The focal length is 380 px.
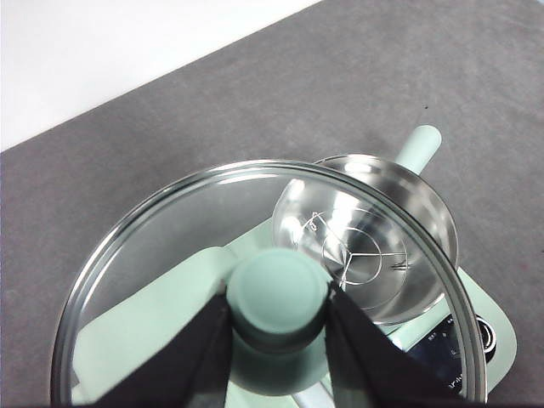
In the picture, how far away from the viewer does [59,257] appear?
45.4 cm

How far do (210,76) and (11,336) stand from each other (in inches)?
16.74

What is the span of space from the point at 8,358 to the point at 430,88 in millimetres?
647

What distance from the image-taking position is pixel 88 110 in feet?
1.843

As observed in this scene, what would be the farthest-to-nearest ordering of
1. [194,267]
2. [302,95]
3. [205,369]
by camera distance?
[302,95] > [194,267] > [205,369]

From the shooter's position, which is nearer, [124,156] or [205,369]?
[205,369]

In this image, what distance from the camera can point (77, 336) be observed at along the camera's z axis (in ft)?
0.473

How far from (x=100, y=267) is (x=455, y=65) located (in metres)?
0.640

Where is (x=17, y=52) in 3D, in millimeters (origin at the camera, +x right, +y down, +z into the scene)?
(-300, -175, 443)

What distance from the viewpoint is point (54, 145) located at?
0.530 m

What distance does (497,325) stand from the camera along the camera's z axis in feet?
1.221

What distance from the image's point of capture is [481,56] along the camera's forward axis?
635 mm

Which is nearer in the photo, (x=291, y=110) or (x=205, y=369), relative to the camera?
(x=205, y=369)

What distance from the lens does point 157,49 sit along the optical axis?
0.561m

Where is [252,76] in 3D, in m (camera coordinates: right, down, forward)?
(-0.040, -0.198, 0.600)

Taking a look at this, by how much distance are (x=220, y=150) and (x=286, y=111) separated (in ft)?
0.379

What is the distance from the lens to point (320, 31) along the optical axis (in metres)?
0.655
